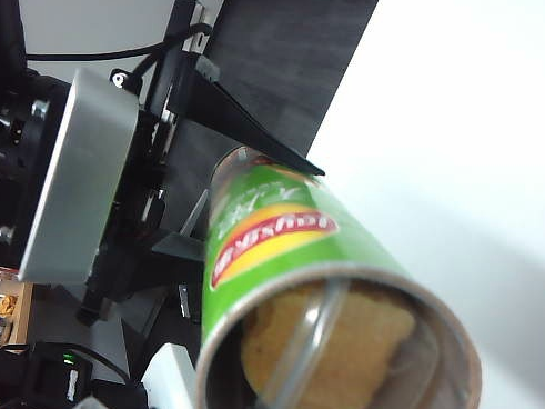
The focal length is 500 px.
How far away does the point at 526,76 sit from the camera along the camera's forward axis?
37.4 centimetres

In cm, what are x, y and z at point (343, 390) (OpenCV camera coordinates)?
(1.8, 4.8, 13.0)

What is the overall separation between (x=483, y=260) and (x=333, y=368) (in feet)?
0.85

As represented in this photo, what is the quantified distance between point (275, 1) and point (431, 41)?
100.26 inches

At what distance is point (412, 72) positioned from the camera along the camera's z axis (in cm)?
48.7

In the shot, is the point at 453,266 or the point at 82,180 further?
the point at 453,266

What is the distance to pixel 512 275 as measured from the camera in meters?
0.33

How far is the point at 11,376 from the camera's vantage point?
0.49m

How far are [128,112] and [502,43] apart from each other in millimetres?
339

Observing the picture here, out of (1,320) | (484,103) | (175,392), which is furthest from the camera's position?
(1,320)

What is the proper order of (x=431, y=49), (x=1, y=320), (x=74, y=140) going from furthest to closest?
(x=1, y=320), (x=431, y=49), (x=74, y=140)

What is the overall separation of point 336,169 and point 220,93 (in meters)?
0.33

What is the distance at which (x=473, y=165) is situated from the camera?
1.271ft

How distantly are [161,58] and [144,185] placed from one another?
0.06 m

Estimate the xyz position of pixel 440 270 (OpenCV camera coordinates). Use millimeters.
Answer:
(124, 49, 381)

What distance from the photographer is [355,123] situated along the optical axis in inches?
21.20

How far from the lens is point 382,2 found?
572 millimetres

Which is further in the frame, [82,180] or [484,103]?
[484,103]

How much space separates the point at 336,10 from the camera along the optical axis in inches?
86.85

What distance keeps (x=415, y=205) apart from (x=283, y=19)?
2.44m

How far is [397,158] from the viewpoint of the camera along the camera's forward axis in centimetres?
46.2

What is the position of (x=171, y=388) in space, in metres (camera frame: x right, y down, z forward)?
(-0.112, 0.204, 0.551)

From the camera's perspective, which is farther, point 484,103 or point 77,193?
point 484,103
